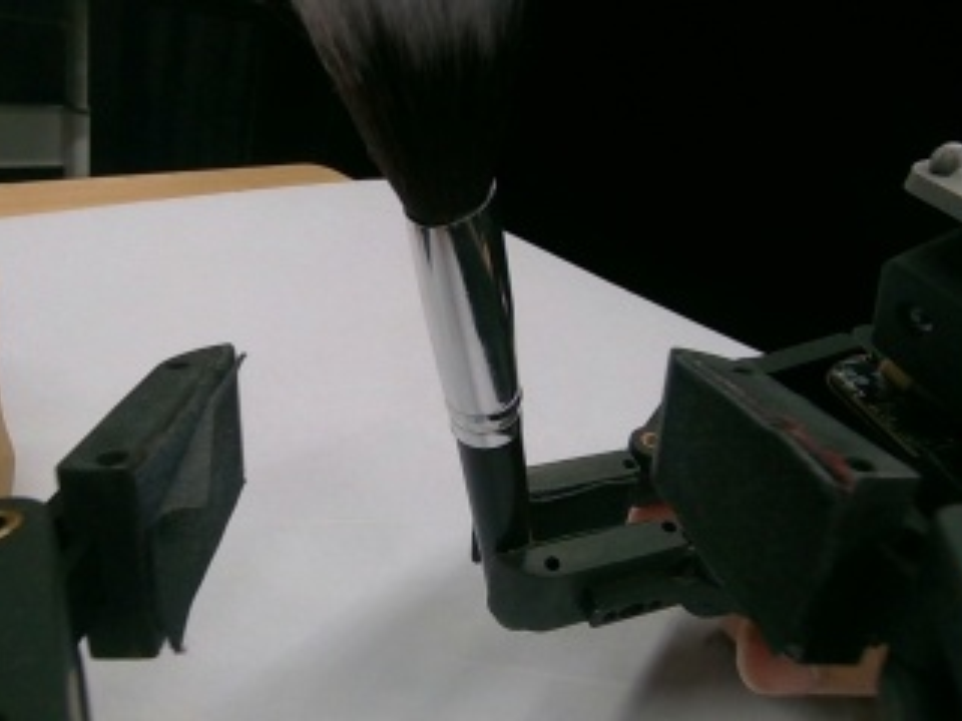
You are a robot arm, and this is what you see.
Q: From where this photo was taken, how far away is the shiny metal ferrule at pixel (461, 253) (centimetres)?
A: Depth: 8 cm.
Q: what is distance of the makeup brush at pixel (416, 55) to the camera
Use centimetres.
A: 7 cm from the camera.
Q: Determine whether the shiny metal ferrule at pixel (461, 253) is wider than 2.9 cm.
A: No
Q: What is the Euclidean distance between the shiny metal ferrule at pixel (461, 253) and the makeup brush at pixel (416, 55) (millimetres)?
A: The distance is about 27 mm.
